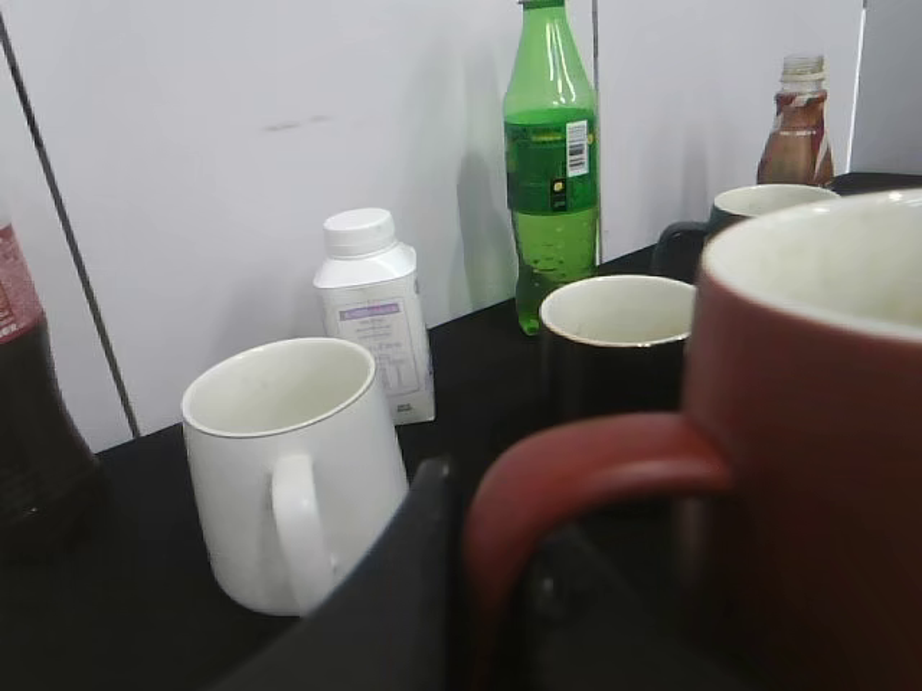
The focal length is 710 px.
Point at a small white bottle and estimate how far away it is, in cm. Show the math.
Pixel: (366, 277)
Edge pixels: (324, 325), (421, 310)
Span in pixels = sqrt((421 - 324)^2 + (325 - 310)^2) = 98 px
True span: about 5.3 cm
Depth = focal length * true span / span in pixels = 710 * 5.3 / 98 = 38.4 cm
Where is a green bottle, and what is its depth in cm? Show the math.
Pixel: (549, 107)
Edge pixels: (507, 167), (597, 164)
Span in pixels = sqrt((597 - 507)^2 + (167 - 164)^2) = 90 px
True span: about 5.7 cm
Depth = focal length * true span / span in pixels = 710 * 5.7 / 90 = 45.0 cm
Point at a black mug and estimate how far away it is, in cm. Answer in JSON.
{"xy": [680, 245], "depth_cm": 50.3}
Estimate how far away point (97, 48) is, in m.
0.377
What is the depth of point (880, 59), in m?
0.755
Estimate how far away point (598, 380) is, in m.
0.305
